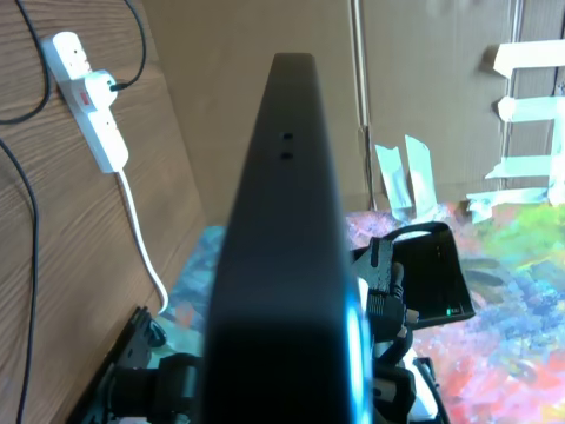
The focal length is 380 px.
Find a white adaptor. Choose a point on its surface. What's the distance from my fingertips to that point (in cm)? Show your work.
Where the fingertips would meet: pixel (271, 348), depth ~ 9.5 cm
White adaptor: pixel (84, 84), depth ~ 51.8 cm
Forward = object depth - fingertip depth = 51.8 - 9.5 = 42.3 cm
Right of the fingertips ~ -26.0 cm
Down from the fingertips ~ -20.9 cm
Total distance = sqrt(forward**2 + right**2 + down**2) = sqrt(42.3**2 + (-26.0)**2 + (-20.9)**2) = 53.9 cm
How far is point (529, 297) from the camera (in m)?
1.062
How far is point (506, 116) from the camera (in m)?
0.835
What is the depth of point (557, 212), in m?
0.933
